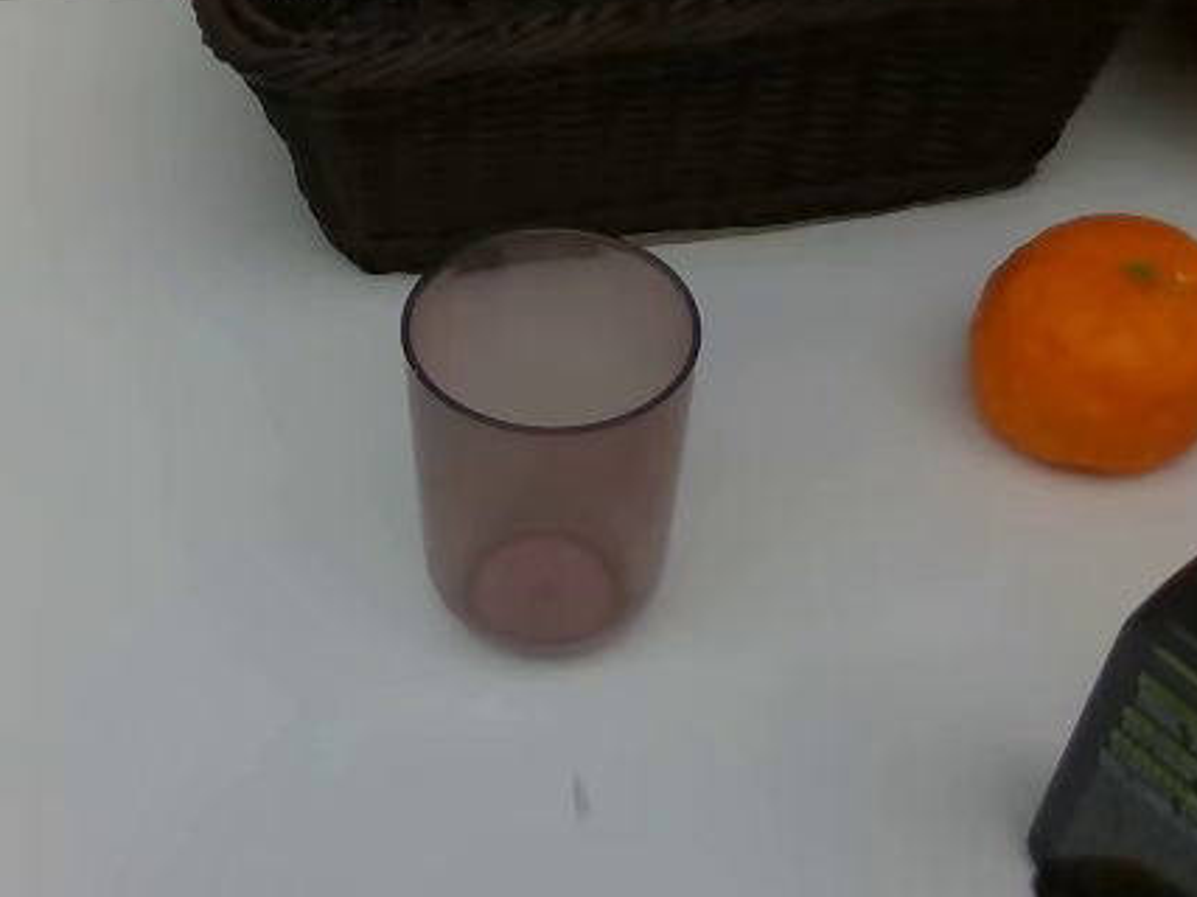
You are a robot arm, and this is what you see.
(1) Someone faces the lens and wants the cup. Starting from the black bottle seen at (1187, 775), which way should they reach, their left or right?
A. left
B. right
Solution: B. right
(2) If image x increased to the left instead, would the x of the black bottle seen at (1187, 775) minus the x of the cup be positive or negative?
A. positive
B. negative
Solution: B. negative
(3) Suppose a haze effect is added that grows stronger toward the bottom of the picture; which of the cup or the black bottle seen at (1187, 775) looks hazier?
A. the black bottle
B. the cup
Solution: A. the black bottle
